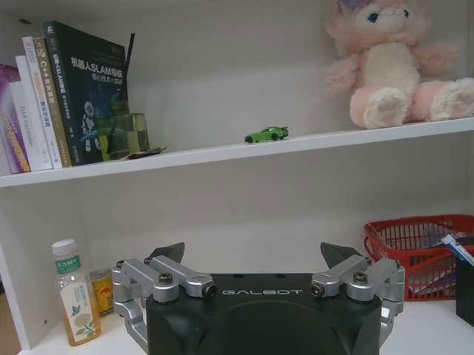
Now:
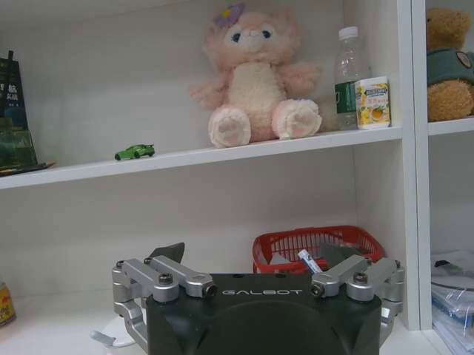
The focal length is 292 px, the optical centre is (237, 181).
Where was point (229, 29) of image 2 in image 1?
[362, 9]
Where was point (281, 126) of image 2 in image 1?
[438, 106]
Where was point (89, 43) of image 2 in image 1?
[198, 27]
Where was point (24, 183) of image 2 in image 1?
[168, 164]
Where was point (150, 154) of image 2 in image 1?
[282, 137]
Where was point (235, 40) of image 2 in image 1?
[372, 20]
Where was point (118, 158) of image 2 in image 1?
[250, 141]
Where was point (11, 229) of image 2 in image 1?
[105, 217]
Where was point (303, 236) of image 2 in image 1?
[410, 225]
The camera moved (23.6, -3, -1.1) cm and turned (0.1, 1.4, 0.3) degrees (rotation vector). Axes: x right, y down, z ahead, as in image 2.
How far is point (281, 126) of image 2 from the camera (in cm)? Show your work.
Match in image 1: (438, 106)
Lens distortion: small
Corrected for the turn = (438, 106) rotated by (-0.1, -1.4, -0.3) degrees = (427, 107)
Shift in x = 427 - 281 = 146 px
Pixels from centre = 427 - 237 = 190 px
Depth = (focal length * move right - pixels from centre * move ahead) / shift = (292 * 23.6 - 190 * (-1.1)) / 146 = (6891.2 - (-209)) / 146 = 7100.2 / 146 = 48.6 cm
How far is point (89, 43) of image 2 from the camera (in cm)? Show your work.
Match in image 1: (198, 27)
Lens distortion: small
Corrected for the turn = (198, 27) rotated by (-0.1, -1.4, -0.3) degrees = (190, 27)
Shift in x = 190 - 89 = 101 px
Pixels from centre = 190 - 237 = -47 px
Depth = (focal length * move right - pixels from centre * move ahead) / shift = (292 * 23.6 - (-47) * (-1.1)) / 101 = (6891.2 - 51.7) / 101 = 6839.5 / 101 = 67.7 cm
